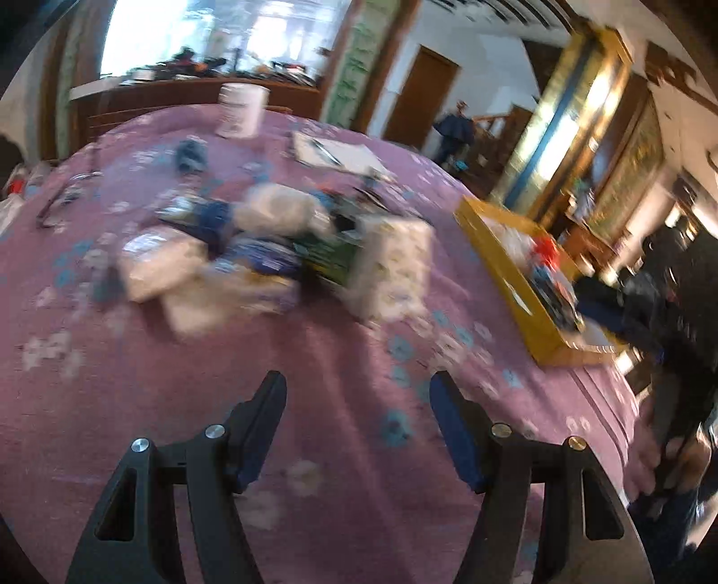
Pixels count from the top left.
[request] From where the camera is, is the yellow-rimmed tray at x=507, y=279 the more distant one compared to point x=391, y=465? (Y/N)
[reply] Y
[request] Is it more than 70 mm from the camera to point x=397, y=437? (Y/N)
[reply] Y
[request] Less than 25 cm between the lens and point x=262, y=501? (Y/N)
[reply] Y
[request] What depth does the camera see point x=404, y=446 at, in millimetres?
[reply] 148
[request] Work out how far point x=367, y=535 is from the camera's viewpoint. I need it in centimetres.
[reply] 10.5
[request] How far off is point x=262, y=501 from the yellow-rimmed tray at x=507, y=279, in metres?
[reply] 0.326
